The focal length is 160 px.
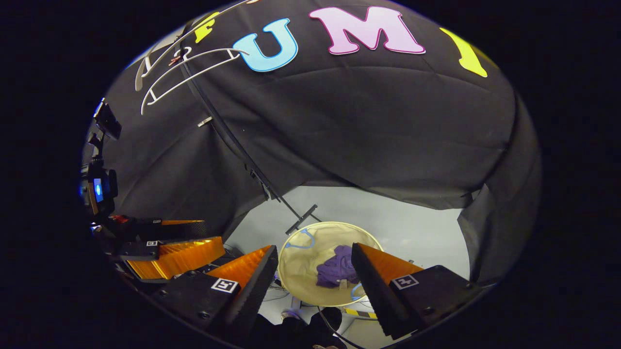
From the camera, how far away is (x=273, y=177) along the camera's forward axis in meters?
1.218

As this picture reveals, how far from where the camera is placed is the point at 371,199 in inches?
38.15

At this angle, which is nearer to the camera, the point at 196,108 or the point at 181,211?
the point at 196,108

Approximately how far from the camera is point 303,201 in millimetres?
1155

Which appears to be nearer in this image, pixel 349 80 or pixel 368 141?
pixel 349 80

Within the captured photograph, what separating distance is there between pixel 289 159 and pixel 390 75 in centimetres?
79.1

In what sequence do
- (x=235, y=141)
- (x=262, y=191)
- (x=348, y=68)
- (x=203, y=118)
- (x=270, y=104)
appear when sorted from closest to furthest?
1. (x=348, y=68)
2. (x=235, y=141)
3. (x=270, y=104)
4. (x=203, y=118)
5. (x=262, y=191)

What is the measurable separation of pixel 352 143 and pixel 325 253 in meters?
0.584

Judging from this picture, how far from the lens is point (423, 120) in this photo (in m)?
0.449

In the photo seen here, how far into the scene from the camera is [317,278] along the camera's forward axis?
534 millimetres

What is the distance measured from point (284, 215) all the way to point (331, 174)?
0.494m

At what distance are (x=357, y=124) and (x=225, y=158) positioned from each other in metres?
0.895

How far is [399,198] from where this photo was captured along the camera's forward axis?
0.885 metres

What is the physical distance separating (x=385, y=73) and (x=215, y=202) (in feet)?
4.580

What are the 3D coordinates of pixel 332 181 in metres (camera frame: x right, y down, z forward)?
(0.139, 0.021, 1.066)

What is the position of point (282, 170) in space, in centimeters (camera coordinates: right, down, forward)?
(-21.9, -6.4, 113.8)

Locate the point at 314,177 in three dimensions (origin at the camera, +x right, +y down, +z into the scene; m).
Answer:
(0.018, -0.006, 1.086)

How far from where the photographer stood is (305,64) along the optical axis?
0.430 metres

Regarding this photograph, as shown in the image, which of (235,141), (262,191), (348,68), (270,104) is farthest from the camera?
(262,191)

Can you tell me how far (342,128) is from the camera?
2.114 ft

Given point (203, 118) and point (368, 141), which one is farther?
point (203, 118)

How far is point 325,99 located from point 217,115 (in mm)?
419

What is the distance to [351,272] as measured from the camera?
521mm
